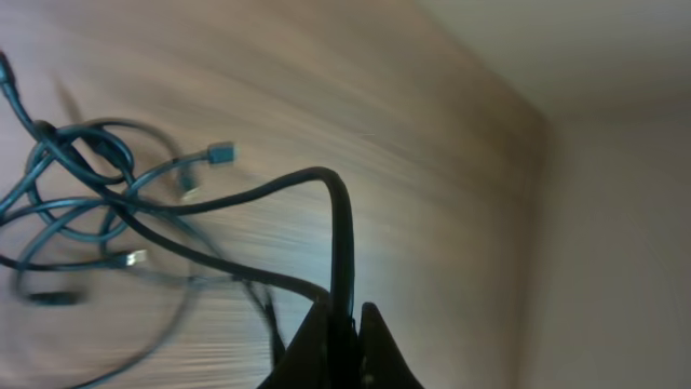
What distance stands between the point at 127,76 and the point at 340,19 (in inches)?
11.11

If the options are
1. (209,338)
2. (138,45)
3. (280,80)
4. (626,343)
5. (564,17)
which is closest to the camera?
(138,45)

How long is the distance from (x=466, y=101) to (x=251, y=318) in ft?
1.828

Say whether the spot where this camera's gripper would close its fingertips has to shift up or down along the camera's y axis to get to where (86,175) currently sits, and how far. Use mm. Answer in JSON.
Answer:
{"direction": "up", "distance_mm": 51}

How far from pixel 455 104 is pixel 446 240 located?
259 mm

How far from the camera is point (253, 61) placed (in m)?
0.400

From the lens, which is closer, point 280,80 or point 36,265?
point 36,265

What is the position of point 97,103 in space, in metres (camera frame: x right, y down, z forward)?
(-0.220, -0.082, 0.306)

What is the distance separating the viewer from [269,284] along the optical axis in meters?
0.421

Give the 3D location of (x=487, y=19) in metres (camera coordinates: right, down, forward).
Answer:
(0.238, -0.296, 0.586)

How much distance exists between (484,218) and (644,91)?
1.316ft

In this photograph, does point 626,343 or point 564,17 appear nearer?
point 564,17

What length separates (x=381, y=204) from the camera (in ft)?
1.793

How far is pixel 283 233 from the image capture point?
1.425 feet

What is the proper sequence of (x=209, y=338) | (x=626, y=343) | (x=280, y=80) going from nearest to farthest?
(x=209, y=338) → (x=280, y=80) → (x=626, y=343)

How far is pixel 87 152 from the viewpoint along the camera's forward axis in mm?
304

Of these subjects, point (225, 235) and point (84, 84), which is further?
point (225, 235)

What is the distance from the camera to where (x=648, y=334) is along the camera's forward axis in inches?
27.86

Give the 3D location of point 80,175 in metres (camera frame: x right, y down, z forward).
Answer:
(-0.231, -0.017, 0.301)

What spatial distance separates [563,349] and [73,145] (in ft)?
3.220

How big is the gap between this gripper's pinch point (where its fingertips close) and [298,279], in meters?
0.362

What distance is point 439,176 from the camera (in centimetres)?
64.2

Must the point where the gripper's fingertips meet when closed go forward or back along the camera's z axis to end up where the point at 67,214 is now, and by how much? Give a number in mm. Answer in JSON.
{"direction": "forward", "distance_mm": 201}

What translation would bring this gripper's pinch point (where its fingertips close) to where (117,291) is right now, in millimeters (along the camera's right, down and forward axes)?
(-212, 55, 227)

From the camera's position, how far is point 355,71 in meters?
0.500

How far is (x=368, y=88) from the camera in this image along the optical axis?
517mm

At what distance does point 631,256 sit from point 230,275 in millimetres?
827
